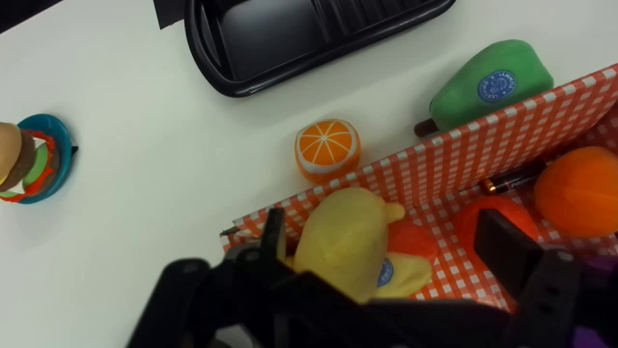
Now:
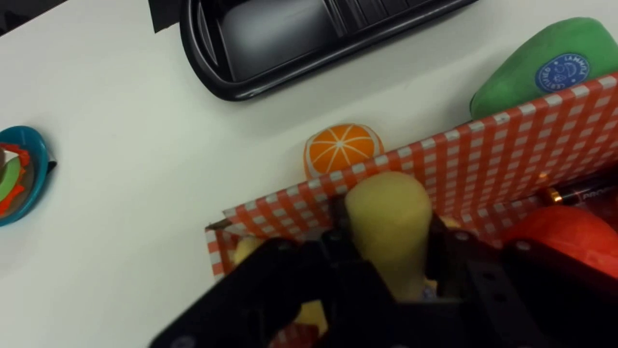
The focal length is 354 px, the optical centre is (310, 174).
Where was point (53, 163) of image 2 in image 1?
[75, 148]
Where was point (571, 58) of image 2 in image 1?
[504, 74]
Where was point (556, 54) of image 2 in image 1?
[493, 70]
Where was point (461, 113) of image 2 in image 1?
[424, 111]
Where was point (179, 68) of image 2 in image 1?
[185, 64]
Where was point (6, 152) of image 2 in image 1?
[34, 139]
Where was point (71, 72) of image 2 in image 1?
[84, 64]
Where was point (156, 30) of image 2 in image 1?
[161, 26]
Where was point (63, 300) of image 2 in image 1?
[94, 264]
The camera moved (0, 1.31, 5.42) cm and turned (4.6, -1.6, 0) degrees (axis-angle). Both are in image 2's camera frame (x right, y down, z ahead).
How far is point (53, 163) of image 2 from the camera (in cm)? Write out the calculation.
Match in image 1: (75, 148)
Lens distortion: small
Without the rotation = (75, 148) rotated by (-4.6, 1.6, 0) degrees = (90, 177)
Disparity in x = 90 − 53 = 37 px
Pixels from centre = 90 − 310 = -220 px
Depth = (focal length × move right − pixels from centre × move ahead) ÷ disparity = (354 × 0 − (-220) × 5.42) ÷ 37 = (0 − (-1192.4)) ÷ 37 = 1192.4 ÷ 37 = 32.2 cm
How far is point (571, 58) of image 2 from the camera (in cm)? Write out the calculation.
Match in image 1: (504, 74)
Lens distortion: small
Without the rotation = (504, 74) rotated by (-4.6, 1.6, 0) degrees = (513, 103)
Disparity in x = 513 − 571 = -58 px
Pixels from centre = 513 − 310 = 203 px
Depth = (focal length × move right − pixels from centre × move ahead) ÷ disparity = (354 × 0 − 203 × 5.42) ÷ (-58) = (0 − 1100.26) ÷ (-58) = -1100.26 ÷ (-58) = 19.0 cm
